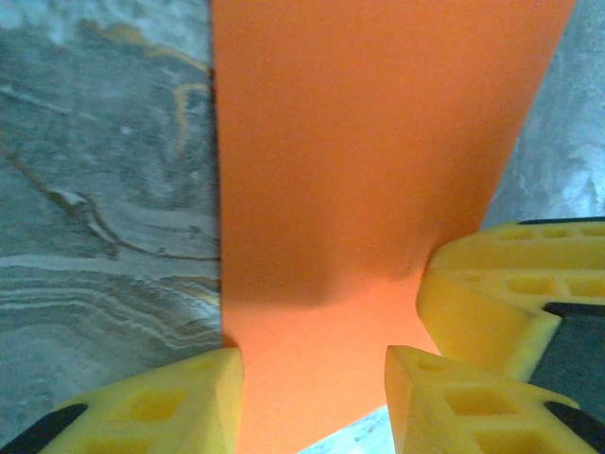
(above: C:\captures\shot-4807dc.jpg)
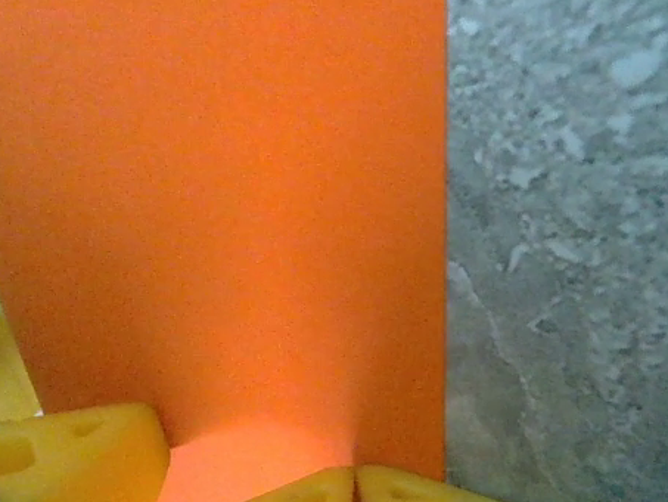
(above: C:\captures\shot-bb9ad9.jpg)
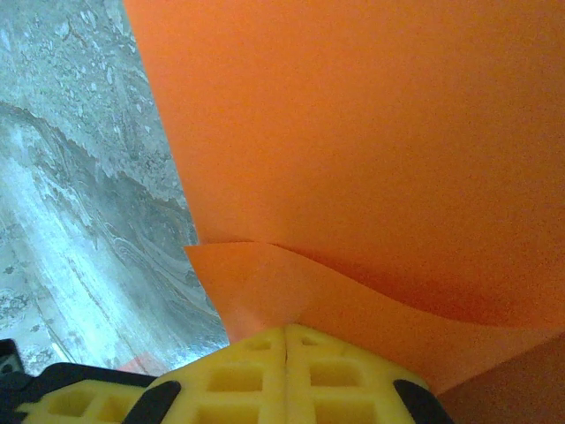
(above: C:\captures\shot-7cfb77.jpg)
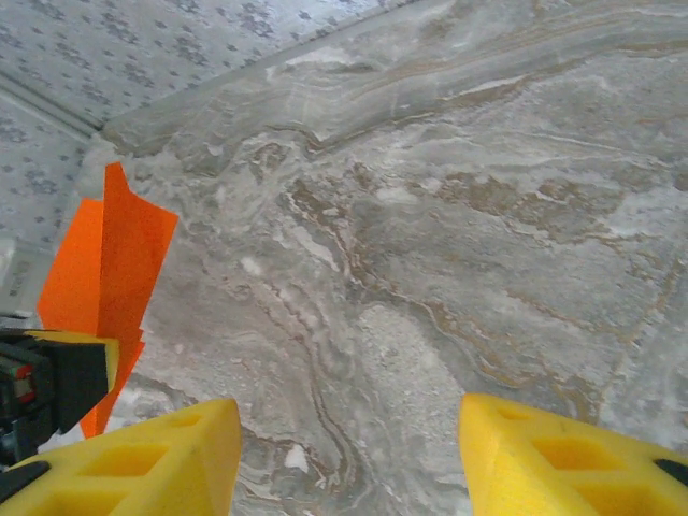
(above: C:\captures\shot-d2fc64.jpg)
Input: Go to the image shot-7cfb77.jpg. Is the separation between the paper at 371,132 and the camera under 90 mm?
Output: yep
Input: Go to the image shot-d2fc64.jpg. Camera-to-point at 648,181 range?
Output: The point at 648,181 sits about 254 mm away.
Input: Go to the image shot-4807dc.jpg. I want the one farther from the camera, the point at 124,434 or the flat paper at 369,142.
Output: That would be the flat paper at 369,142.
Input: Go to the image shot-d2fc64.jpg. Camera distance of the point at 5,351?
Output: The camera is 227 mm from the point at 5,351.
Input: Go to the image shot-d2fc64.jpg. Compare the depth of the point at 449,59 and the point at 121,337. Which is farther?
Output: The point at 449,59, by depth.
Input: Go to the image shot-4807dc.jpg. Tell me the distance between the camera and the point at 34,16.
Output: Looks like 45 mm.
